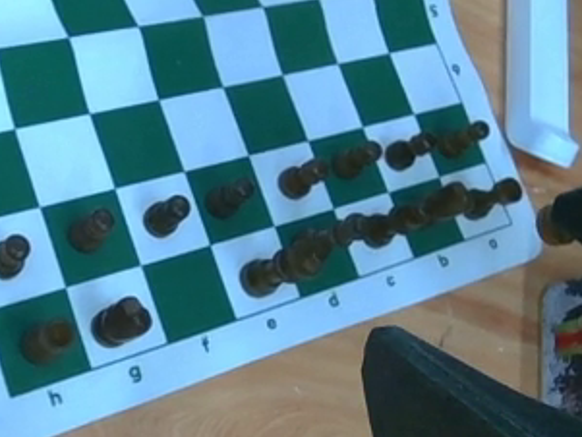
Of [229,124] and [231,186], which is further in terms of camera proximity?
[229,124]

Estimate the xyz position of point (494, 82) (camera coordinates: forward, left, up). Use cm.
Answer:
(52.1, -11.5, 8.0)

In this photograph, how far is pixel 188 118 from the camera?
402 mm

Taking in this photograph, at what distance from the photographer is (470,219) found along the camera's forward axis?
0.48 metres

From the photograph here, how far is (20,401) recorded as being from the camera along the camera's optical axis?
32.4 cm

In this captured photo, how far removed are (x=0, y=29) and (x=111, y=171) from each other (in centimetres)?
8.1

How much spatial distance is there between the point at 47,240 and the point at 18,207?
1.9cm

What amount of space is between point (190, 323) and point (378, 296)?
10.5cm

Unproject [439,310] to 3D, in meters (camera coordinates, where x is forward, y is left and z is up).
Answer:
(0.453, -0.074, -0.048)

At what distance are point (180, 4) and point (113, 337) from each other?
0.578ft

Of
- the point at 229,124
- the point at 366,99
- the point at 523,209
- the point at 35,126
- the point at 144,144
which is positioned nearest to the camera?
the point at 35,126

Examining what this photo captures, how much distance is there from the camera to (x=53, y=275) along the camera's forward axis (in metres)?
0.35

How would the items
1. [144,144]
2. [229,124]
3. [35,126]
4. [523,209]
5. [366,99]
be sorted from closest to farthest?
[35,126], [144,144], [229,124], [366,99], [523,209]

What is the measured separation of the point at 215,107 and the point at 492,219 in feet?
0.56

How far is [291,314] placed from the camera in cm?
40.3

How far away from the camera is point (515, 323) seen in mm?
477

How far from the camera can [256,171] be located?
1.360ft

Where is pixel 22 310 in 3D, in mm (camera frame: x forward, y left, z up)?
(334, 112, -38)

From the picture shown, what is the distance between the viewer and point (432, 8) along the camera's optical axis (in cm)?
50.8

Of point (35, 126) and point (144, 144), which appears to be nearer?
point (35, 126)

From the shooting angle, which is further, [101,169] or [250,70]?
[250,70]

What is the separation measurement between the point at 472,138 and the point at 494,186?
2.8 centimetres

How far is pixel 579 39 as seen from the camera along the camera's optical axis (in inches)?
22.56
